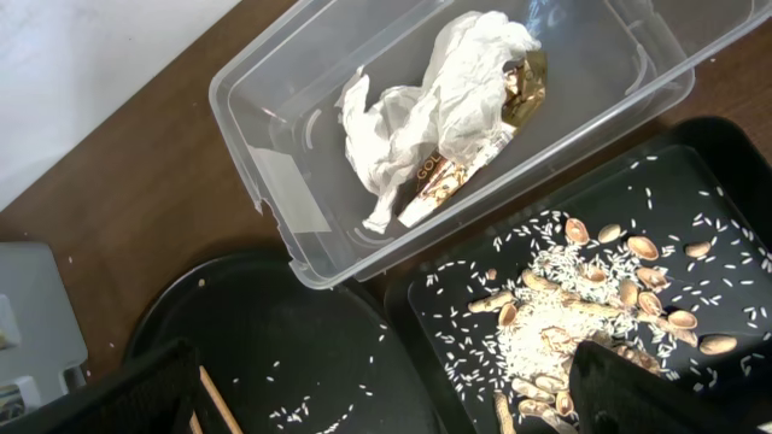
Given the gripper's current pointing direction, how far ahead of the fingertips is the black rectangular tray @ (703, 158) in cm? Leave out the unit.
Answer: 20.5
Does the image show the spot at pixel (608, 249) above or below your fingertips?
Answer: above
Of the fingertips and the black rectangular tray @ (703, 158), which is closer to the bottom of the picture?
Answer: the fingertips
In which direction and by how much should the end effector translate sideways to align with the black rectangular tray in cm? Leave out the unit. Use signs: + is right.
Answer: +23.3
